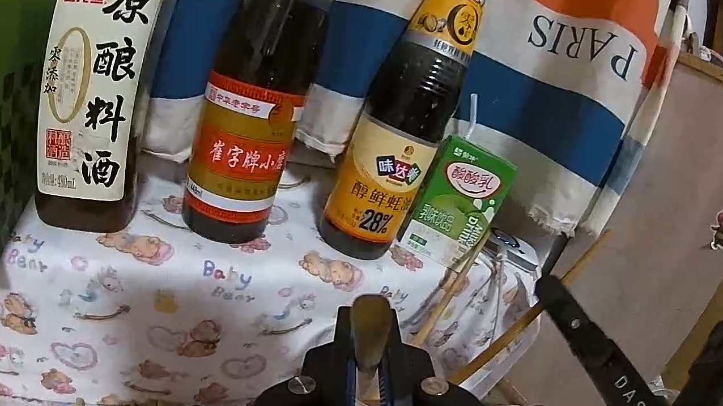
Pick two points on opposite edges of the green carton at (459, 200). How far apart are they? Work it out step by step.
True size ≈ 10.7 cm
Opposite edges: (431, 259), (484, 148)
Size in the image = √((484 − 431)² + (259 − 148)²) = 123 px
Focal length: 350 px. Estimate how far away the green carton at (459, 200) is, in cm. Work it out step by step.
Depth = focal length × true size ÷ size in the image = 350 × 10.7 ÷ 123 = 30.4 cm
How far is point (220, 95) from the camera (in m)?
0.170
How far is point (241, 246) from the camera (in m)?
0.216
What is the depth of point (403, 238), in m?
0.311
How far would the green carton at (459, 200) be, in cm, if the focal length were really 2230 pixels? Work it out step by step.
Depth = focal length × true size ÷ size in the image = 2230 × 10.7 ÷ 123 = 194.0 cm
